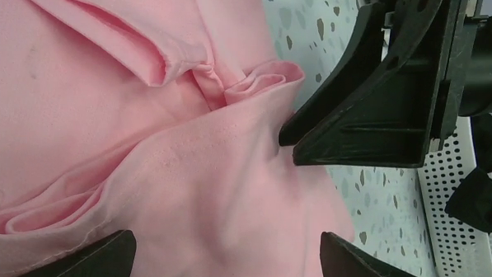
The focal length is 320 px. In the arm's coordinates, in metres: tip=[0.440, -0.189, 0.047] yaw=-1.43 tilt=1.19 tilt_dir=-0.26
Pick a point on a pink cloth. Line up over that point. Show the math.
Pink cloth: pixel (133, 105)
Going straight down, the gripper lands at: (186, 239)
Error right in the picture: about -0.033 m
Error up in the picture: about 0.065 m
Picture right, in the arm's axes = (cos(yaw), sin(yaw)) = (cos(-1.43), sin(-1.43)) = (0.140, -0.990)
Picture up, in the arm's axes = (-sin(yaw), cos(yaw)) = (0.990, 0.140)
Move = error right * picture right + error up * picture up = -0.033 * (0.140, -0.990) + 0.065 * (0.990, 0.140) = (0.060, 0.042) m
Target = tip + move = (0.440, -0.189) + (0.060, 0.042) = (0.500, -0.147) m
Length of the move = sqrt(0.060^2 + 0.042^2) = 0.073 m
Lined up already (within 0.02 m)? 0.073 >= 0.02, so no
